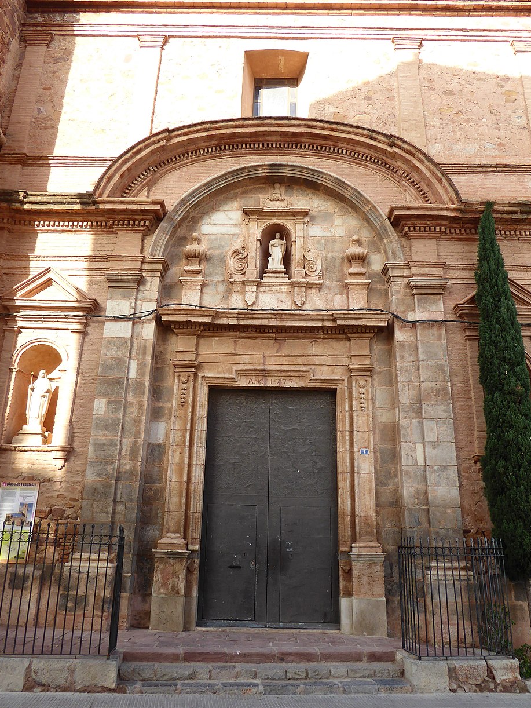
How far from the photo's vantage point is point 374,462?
828cm

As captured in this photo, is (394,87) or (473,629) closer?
(473,629)

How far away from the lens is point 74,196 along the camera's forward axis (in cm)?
910

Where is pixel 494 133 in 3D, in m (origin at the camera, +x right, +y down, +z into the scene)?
(4.02, -3.87, 10.09)

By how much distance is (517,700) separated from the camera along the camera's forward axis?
596 cm

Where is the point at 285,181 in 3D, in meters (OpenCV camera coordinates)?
(0.35, -2.99, 9.91)

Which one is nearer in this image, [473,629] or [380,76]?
[473,629]

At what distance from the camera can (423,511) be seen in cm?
781

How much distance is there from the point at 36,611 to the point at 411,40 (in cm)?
1108

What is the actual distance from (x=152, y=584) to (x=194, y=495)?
1.28 m

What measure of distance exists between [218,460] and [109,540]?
2353 mm

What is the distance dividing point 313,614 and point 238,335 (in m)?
4.12

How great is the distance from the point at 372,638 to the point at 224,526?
2419 millimetres

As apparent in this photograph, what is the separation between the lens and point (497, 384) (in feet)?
25.0

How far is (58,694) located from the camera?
5.64 m

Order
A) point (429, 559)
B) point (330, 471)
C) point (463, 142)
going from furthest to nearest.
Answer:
point (463, 142) → point (330, 471) → point (429, 559)

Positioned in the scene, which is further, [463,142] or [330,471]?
[463,142]

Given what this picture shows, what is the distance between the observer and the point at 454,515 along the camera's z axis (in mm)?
7674

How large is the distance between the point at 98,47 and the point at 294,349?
7065 mm

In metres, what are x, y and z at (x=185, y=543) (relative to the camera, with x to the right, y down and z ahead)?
(-1.08, 2.56, 7.80)

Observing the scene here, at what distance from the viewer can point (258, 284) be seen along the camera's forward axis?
9.19 m

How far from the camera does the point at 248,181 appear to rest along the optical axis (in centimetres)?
985

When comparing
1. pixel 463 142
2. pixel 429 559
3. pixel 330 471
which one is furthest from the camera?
pixel 463 142
